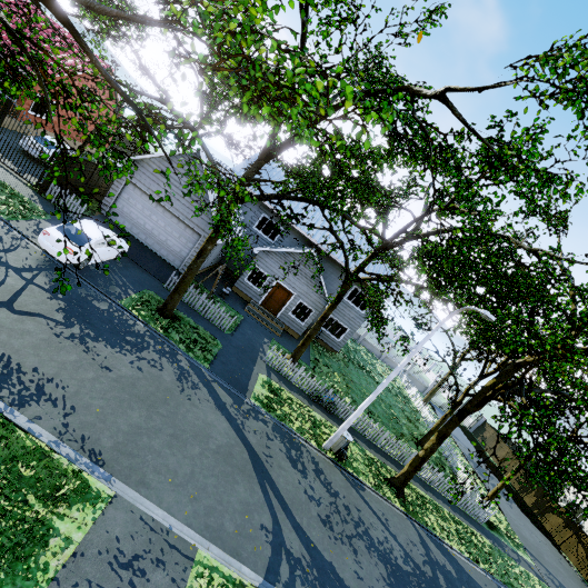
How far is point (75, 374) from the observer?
9932 millimetres

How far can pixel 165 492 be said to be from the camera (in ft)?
28.5

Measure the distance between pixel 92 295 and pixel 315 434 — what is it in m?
11.2

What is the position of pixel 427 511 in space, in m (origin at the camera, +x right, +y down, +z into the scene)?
(6.46, 10.60, 17.09)

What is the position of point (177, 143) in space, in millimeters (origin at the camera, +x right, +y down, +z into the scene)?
(-2116, -2705, 6475)

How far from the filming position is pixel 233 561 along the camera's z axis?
838 centimetres

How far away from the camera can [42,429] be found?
7986 millimetres

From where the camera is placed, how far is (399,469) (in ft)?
62.6

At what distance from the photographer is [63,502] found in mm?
6944

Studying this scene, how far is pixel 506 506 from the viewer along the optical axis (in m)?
26.9

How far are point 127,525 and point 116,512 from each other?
1.17ft

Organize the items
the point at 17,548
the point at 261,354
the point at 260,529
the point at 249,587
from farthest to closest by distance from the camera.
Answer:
the point at 261,354 > the point at 260,529 > the point at 249,587 > the point at 17,548

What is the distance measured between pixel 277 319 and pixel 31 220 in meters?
15.3

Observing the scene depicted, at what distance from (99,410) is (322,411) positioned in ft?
39.1

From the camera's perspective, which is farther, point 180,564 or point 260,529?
point 260,529

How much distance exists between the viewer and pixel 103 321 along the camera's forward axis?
506 inches

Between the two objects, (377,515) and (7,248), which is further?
(377,515)

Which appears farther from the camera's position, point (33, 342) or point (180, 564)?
point (33, 342)

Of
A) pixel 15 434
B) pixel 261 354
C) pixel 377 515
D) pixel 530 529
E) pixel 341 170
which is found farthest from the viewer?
pixel 530 529

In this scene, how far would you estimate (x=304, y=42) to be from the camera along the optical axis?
10319 mm

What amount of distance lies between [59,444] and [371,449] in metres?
15.3

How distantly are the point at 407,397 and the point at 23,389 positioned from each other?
32.5 m

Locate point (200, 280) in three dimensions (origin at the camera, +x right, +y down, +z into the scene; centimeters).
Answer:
(-601, -83, 2277)
